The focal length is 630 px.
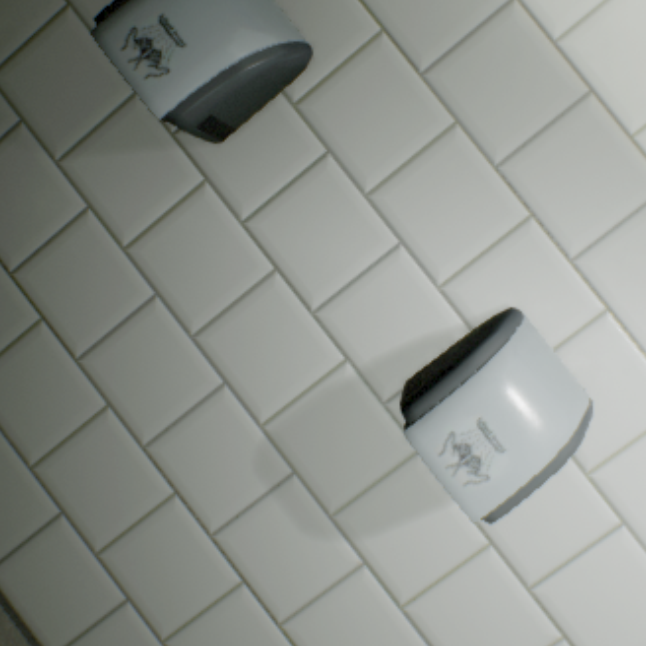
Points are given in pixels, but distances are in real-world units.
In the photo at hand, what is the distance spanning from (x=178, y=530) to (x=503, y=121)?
1.16m

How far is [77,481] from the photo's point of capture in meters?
1.56

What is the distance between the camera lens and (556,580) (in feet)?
4.49

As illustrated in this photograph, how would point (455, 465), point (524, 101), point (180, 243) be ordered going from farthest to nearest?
1. point (180, 243)
2. point (524, 101)
3. point (455, 465)

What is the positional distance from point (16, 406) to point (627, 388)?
53.7 inches

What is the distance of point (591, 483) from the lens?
51.9 inches

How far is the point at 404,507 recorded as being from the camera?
4.63ft

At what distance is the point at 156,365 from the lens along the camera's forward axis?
1482 millimetres

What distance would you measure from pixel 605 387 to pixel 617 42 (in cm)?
71

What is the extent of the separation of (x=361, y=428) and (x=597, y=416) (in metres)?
0.50

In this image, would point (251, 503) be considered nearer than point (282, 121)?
No

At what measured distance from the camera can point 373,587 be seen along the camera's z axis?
4.77ft

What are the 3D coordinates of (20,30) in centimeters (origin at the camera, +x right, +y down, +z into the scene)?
(-67, -67, 143)

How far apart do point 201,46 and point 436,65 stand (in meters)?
0.47

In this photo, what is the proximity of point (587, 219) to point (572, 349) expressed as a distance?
273 mm

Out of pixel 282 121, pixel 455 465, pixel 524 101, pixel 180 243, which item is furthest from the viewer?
pixel 180 243

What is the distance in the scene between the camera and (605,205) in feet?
4.02

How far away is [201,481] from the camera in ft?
4.93

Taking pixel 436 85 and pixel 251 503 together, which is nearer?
pixel 436 85

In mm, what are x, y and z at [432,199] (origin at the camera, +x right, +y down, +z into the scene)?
(236, -266, 1298)

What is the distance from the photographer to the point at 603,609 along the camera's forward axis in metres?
1.36

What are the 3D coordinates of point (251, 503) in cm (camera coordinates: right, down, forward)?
(-15, 39, 148)

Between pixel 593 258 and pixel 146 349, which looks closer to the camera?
pixel 593 258
